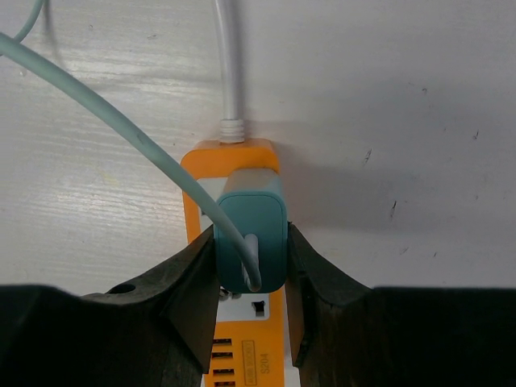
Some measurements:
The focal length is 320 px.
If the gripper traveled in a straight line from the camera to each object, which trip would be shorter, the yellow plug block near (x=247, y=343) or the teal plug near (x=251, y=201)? The teal plug
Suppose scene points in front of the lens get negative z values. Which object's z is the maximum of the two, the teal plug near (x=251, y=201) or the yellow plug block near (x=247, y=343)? The teal plug
